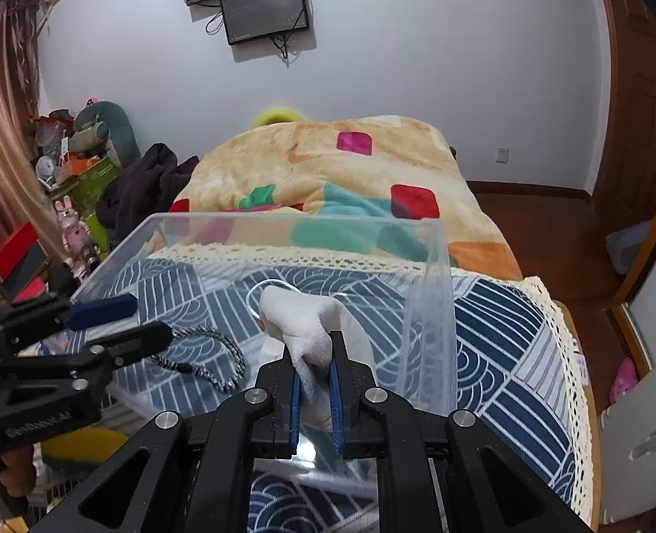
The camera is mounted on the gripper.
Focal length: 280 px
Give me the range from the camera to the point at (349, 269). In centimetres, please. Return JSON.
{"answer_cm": 25.6}

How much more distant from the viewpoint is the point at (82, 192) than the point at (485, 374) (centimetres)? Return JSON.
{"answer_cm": 87.7}

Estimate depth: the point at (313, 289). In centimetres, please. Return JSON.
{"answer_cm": 24.0}

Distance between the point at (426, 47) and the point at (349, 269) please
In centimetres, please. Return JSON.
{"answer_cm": 138.6}

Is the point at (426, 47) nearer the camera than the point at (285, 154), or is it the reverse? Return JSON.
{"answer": "point at (285, 154)"}

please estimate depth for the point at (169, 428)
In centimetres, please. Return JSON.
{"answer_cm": 5.4}

